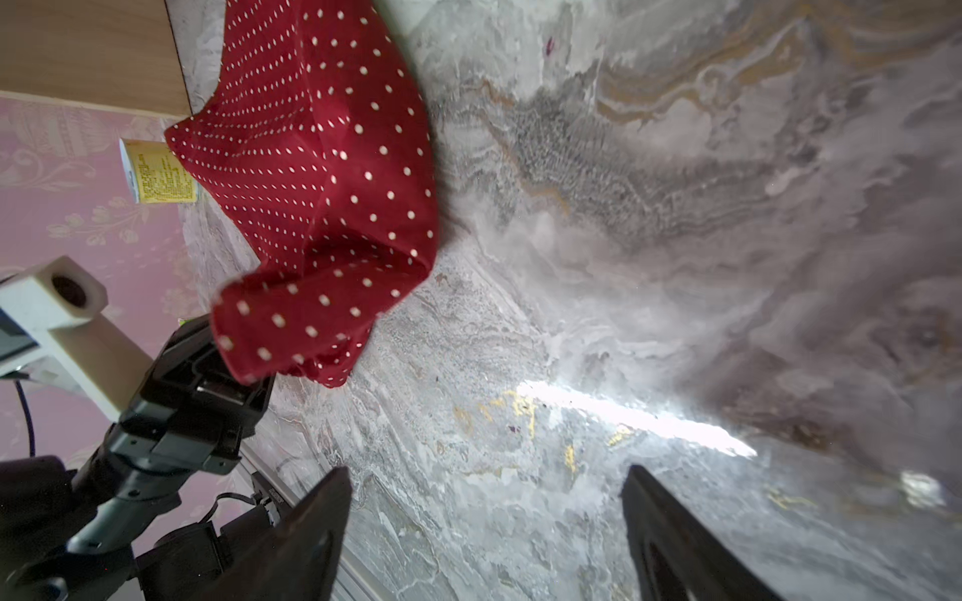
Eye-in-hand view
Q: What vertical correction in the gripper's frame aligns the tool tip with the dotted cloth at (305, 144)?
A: Up 72 millimeters
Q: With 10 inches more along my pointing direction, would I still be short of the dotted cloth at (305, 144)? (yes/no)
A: No
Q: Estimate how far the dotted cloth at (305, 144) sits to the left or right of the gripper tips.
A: Left 110 millimeters
